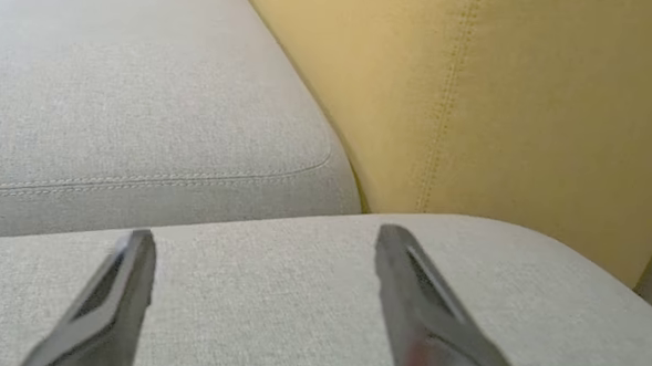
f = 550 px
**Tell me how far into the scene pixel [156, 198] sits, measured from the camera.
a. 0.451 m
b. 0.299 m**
a

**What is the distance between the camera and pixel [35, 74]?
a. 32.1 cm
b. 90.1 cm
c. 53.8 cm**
c

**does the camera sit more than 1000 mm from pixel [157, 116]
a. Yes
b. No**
b

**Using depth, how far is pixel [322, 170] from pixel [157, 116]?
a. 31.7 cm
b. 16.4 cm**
b

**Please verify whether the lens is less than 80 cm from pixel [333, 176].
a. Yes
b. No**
a

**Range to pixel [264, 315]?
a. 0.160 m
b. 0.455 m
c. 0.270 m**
c

